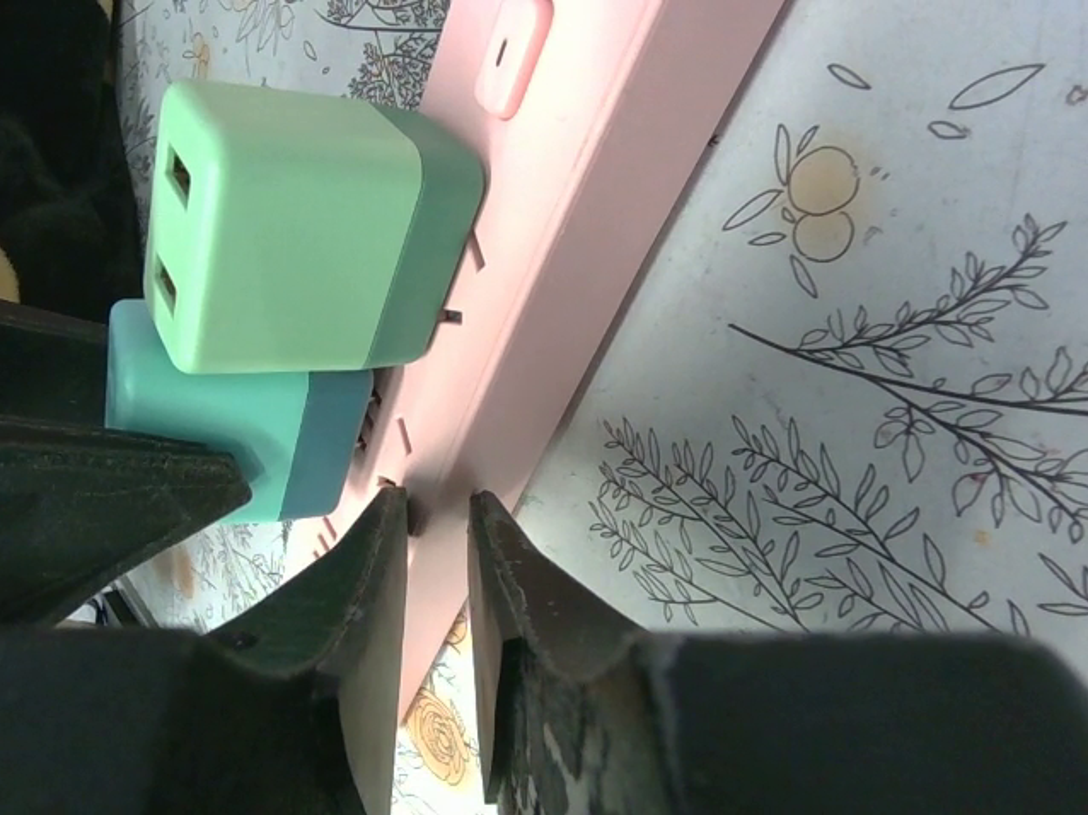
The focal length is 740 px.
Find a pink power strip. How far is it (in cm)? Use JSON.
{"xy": [584, 89], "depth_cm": 10.1}
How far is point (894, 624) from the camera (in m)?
0.107
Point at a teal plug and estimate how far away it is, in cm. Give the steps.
Pixel: (278, 418)
Edge pixels: (108, 388), (349, 462)
Size in pixels = √((349 - 108)² + (462 - 388)²) = 252 px
True size ≈ 4.6 cm
Distance = focal length · true size / size in pixels = 740 · 4.6 / 252 = 13.5 cm
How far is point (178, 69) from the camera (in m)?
0.293
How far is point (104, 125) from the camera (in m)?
0.356
